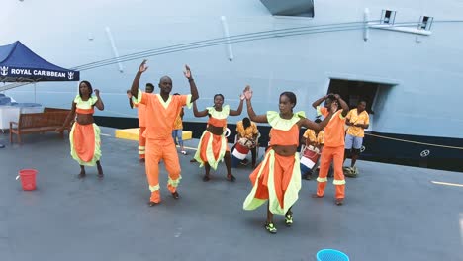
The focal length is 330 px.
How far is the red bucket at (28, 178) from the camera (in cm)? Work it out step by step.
Endpoints: (27, 168), (27, 190)
Actual size ≈ 29.8 cm
Apparent size = 190 - 168 = 22 px
Depth = focal length * actual size / apparent size = 330 * 29.8 / 22 = 447.0 cm
